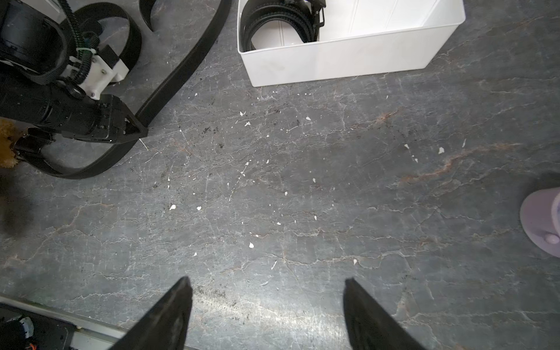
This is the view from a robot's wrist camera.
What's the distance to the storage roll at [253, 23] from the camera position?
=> Roughly 12 inches.
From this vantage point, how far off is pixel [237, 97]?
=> Roughly 15 inches.
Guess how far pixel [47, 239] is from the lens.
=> Roughly 15 inches.
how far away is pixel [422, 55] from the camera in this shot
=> Roughly 12 inches.
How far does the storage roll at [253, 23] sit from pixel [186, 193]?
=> Roughly 11 inches.
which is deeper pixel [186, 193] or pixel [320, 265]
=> Pixel [186, 193].
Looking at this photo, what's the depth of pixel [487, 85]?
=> Roughly 12 inches.
